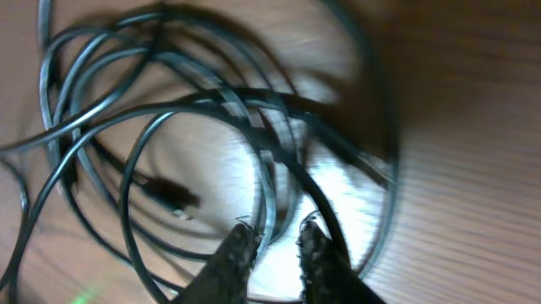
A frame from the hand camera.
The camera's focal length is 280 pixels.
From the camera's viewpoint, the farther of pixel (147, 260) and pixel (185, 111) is pixel (147, 260).
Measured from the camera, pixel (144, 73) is thirteen centimetres away.
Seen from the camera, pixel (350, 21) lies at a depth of nine centimetres.
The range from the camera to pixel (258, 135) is twelve centimetres.
